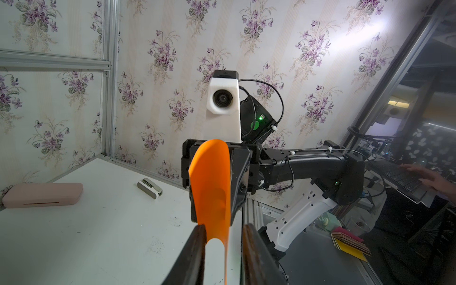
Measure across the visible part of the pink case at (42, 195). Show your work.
Actual span ~ 7.2 cm
Edge pixels: (42, 183), (43, 206)
Apparent span = sqrt((43 - 42)**2 + (206 - 183)**2) = 23 px
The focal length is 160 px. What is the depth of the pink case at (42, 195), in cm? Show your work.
Distance = focal length * actual span / apparent span = 160 * 7.2 / 23 = 50.1 cm
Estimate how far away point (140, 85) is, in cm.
70.8
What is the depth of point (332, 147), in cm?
40.1
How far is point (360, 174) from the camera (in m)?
0.345
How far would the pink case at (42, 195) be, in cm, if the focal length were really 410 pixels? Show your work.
Distance = focal length * actual span / apparent span = 410 * 7.2 / 23 = 128.3 cm
